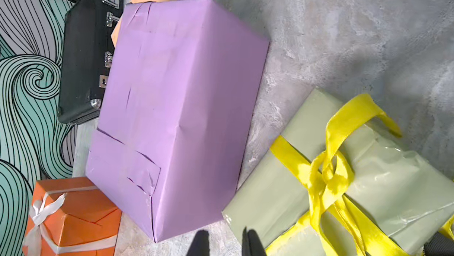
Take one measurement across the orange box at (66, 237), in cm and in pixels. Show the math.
True size: about 17.0 cm
Edges: (26, 230), (114, 247)
Size in the image = sqrt((114 - 26)^2 + (247 - 230)^2) = 90 px
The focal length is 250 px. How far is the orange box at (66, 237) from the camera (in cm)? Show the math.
Depth = focal length * true size / size in the image = 250 * 17.0 / 90 = 47.2 cm
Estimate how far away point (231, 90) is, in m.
0.304
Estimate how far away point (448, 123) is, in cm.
22.3
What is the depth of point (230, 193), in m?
0.338
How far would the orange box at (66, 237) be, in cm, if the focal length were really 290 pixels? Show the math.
Depth = focal length * true size / size in the image = 290 * 17.0 / 90 = 54.8 cm
